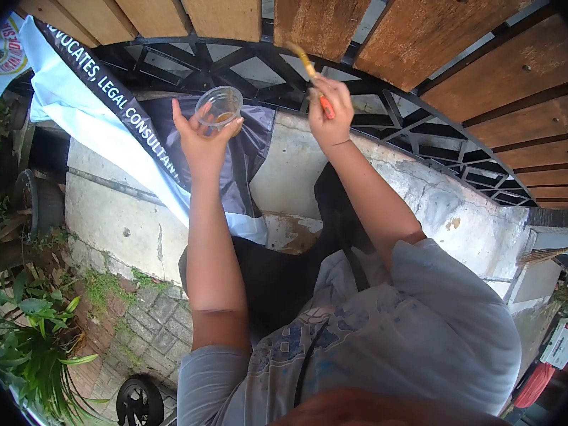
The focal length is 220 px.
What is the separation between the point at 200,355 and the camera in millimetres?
254

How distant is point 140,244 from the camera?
0.811m

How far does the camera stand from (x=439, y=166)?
0.715 metres

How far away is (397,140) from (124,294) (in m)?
1.487

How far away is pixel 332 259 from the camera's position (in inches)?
18.77

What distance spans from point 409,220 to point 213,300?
373mm

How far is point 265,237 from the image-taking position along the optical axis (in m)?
0.813

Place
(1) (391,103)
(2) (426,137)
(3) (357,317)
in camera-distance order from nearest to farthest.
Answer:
(3) (357,317) → (1) (391,103) → (2) (426,137)

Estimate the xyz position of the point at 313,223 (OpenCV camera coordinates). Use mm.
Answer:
(111, 40, 822)

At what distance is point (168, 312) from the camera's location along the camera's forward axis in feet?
2.969

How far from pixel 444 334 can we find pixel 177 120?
47.7 centimetres

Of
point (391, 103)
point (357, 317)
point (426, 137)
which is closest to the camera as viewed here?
point (357, 317)

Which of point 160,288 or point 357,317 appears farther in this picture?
point 160,288

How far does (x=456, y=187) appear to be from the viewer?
819mm

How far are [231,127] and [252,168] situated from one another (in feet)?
1.291

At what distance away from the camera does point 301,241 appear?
0.834m

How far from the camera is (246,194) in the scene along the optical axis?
74.9cm

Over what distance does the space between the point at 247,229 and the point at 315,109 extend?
546mm

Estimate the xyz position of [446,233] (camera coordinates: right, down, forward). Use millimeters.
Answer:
(814, 111, 871)

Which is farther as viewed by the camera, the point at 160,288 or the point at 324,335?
the point at 160,288

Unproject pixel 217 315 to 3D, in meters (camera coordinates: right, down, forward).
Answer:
(-0.116, 0.182, 0.343)

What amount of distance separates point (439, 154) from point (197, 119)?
0.766 meters

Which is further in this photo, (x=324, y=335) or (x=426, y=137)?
(x=426, y=137)
